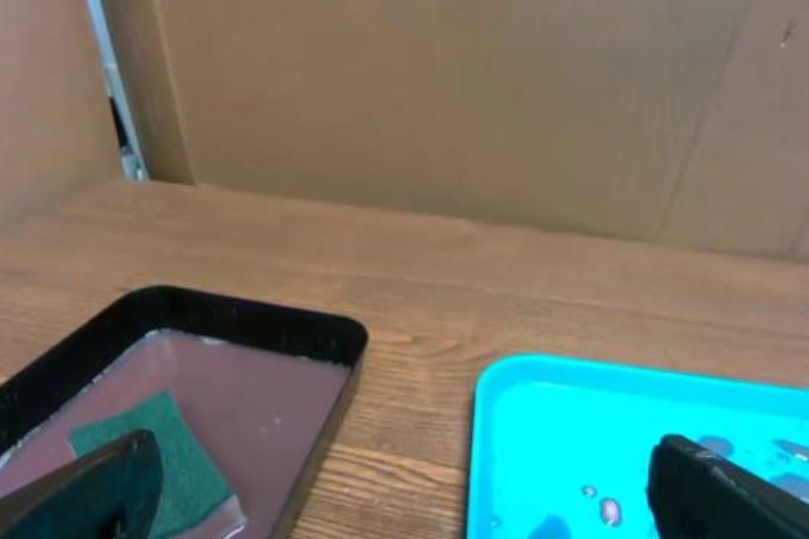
vertical offset of the green sponge located at (196, 488) from the tool axis in the gripper's frame (mm)? Reply in plain English. Estimate: 127 mm down.
left or right for the tray located at (575, 416)
Reply in plain English. Right!
Which direction, left or right, aligns the end effector with the green sponge located at (196, 488)? Reply in plain English. The green sponge located at (196, 488)? left.
How far does the TCP still need to travel forward to reach the level of the tray located at (575, 416) (mm)? Reply in plain English. Estimated 190 mm.
What's the distance to the green sponge located at (196, 488) from the camera position (mm)? Reply in plain English. It's roughly 244 mm from the lens.
